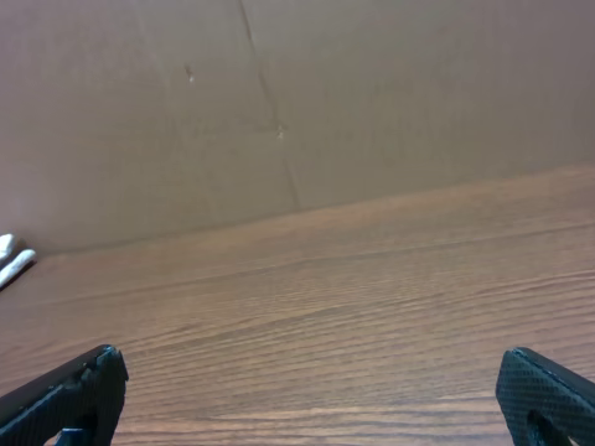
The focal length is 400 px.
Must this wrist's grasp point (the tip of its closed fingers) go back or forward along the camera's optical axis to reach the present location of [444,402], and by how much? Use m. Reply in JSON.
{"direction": "forward", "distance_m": 0.188}

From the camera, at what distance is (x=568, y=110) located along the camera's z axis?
20.60 inches

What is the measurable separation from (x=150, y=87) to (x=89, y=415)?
22.83 inches

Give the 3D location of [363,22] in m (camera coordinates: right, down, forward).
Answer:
(0.085, -0.257, 0.510)

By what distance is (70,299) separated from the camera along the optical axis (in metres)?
0.576

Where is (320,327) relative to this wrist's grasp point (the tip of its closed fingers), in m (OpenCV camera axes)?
(0.019, 0.067, 0.294)

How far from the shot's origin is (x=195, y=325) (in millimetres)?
444

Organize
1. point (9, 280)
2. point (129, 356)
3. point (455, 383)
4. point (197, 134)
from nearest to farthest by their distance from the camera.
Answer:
point (455, 383) → point (129, 356) → point (197, 134) → point (9, 280)

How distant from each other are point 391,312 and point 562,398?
31.8 cm

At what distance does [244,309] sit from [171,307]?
10.1 cm

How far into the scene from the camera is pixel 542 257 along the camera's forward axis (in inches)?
15.61

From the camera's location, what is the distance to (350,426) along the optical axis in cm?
28.5

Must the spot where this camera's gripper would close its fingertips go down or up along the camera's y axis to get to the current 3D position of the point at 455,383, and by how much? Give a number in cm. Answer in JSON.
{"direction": "down", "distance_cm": 8.5}

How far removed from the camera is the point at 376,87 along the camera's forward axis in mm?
544

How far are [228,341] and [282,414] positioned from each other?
114 millimetres

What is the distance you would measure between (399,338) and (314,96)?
356mm

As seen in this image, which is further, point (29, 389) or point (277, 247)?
point (277, 247)

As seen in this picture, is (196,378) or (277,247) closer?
(196,378)

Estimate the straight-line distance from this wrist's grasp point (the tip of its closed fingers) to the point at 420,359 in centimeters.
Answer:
25.8

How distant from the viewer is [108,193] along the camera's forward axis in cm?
67.9

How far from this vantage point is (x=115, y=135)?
2.062ft

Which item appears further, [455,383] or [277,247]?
[277,247]

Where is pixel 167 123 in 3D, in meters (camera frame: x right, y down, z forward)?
(-0.193, -0.150, 0.607)

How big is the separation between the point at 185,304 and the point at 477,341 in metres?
0.327

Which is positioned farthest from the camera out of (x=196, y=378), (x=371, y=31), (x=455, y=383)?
(x=371, y=31)

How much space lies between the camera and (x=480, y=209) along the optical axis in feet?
1.668

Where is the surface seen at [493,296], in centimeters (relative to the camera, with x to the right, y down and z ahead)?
(18.2, 6.8, 36.4)
